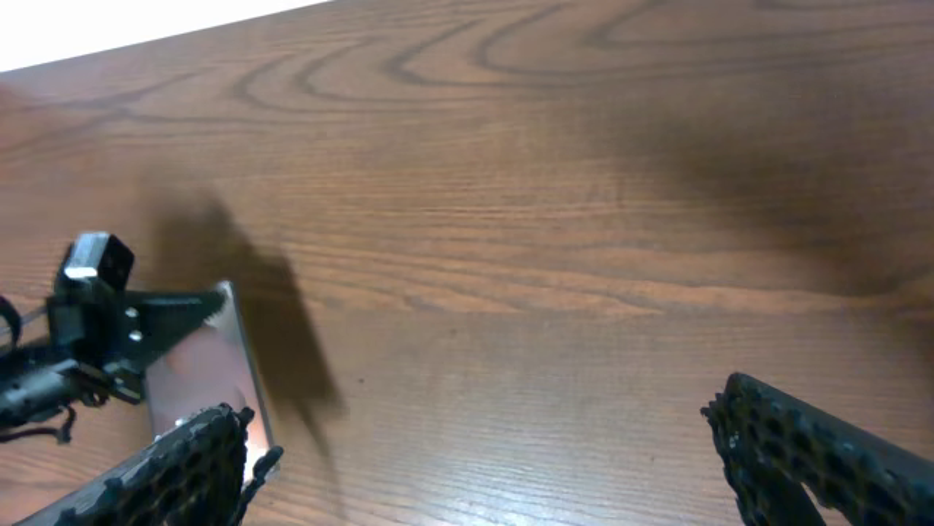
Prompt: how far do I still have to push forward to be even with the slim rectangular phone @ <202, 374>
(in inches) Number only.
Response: 11.2

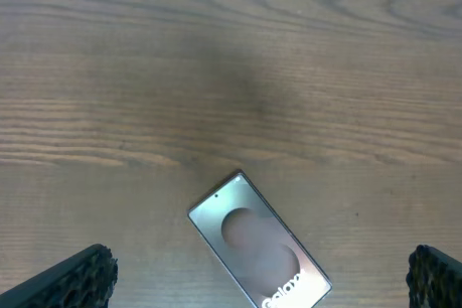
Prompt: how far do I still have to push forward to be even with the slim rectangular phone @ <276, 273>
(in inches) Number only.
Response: 7.3

